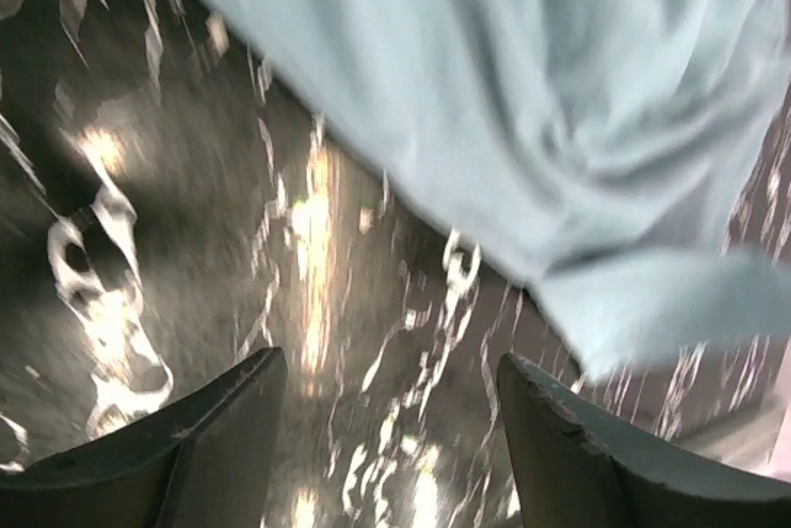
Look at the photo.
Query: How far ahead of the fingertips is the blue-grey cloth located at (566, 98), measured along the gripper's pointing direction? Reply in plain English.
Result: Looks like 6.9 in.
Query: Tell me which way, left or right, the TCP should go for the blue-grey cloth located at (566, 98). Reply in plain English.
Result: right
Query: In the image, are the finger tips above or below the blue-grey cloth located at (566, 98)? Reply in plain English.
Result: The finger tips appear below the blue-grey cloth located at (566, 98) in the image.
